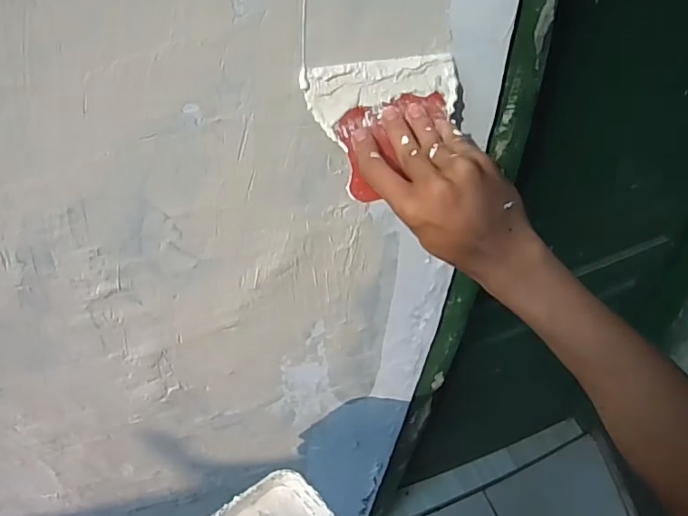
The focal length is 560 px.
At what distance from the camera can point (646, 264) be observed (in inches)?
47.44

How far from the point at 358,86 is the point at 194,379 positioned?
1.148 feet

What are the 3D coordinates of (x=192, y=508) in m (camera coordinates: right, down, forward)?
(-0.234, 0.407, 0.807)

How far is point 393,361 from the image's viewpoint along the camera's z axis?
0.711m

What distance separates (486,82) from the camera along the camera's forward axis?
1.462 ft

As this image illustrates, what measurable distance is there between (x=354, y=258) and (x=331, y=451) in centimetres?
44.5

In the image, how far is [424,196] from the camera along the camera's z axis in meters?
0.337

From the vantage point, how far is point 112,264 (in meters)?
0.414

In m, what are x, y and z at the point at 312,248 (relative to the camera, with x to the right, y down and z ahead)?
(-0.029, -0.009, 0.498)

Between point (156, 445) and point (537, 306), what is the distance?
0.496 metres

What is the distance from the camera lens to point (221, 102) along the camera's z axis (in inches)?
14.24

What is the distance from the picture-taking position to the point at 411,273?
58.7 centimetres

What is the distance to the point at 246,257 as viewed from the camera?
1.548 ft

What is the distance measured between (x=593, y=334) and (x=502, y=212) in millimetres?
101

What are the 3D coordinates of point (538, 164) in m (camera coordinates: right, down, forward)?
(0.285, -0.133, 0.766)

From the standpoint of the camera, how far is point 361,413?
0.789 metres
